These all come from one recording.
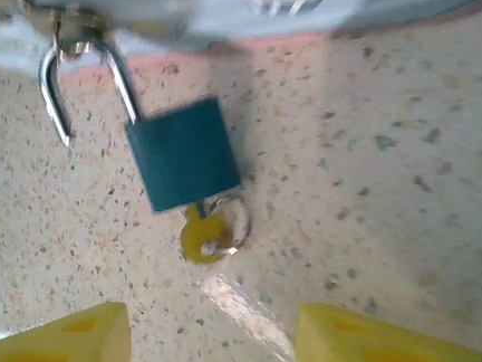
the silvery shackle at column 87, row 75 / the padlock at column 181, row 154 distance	3.1in
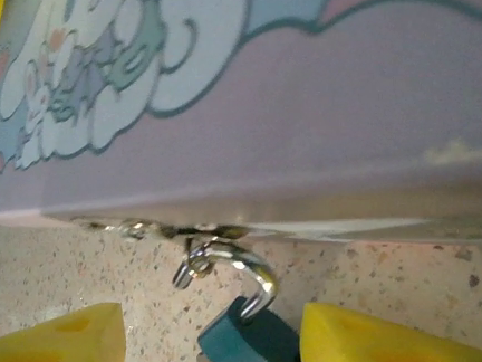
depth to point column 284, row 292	5.0in
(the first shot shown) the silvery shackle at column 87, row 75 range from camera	6.4in
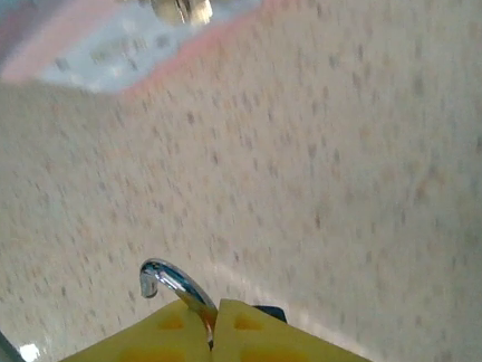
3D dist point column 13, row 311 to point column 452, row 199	10.8in
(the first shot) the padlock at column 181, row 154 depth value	4.3in
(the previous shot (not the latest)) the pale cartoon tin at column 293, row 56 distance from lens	1.5in
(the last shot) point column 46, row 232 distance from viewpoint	10.4in
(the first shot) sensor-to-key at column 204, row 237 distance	4.9in
